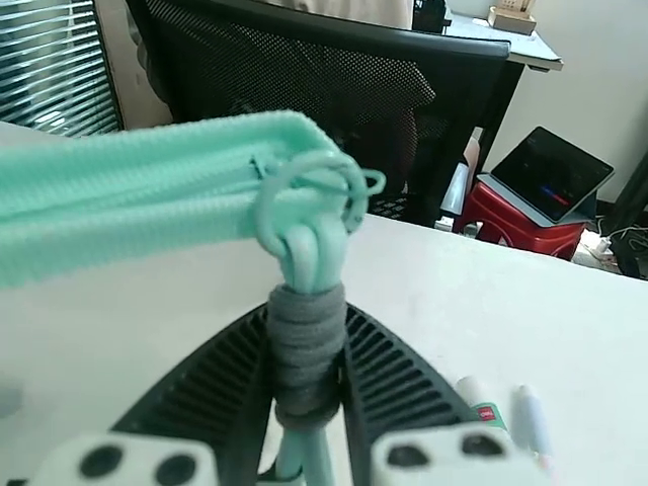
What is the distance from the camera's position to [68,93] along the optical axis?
3.615ft

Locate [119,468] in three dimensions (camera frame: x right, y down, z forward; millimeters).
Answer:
(-33, 35, 71)

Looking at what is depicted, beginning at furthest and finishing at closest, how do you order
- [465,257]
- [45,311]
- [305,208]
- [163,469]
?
[465,257]
[45,311]
[305,208]
[163,469]

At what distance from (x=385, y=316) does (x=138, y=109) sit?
1.151 m

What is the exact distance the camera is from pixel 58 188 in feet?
0.289

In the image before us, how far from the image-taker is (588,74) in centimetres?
185.0

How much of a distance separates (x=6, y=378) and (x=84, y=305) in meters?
0.068

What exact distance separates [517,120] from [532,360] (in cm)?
185.8

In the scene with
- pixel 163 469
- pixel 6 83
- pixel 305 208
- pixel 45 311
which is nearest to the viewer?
pixel 163 469

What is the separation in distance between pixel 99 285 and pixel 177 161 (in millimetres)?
288

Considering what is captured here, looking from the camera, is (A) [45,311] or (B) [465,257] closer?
(A) [45,311]

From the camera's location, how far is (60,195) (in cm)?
8.8

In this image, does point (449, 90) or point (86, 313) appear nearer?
point (86, 313)

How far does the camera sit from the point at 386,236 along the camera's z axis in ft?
1.510

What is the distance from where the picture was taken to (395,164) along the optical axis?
1.986ft

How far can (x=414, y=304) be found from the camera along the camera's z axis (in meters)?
0.386

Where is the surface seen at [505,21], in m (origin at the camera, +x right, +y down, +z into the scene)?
(0.609, -0.785, 1.623)

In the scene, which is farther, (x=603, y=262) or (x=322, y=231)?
(x=603, y=262)

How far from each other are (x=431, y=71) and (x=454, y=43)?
0.039 meters

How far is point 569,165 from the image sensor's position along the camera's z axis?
1.335 metres

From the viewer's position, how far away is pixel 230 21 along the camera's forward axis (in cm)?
51.2

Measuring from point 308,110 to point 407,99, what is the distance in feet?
0.408

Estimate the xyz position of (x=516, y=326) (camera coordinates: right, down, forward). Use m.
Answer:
(0.154, 0.070, 0.386)
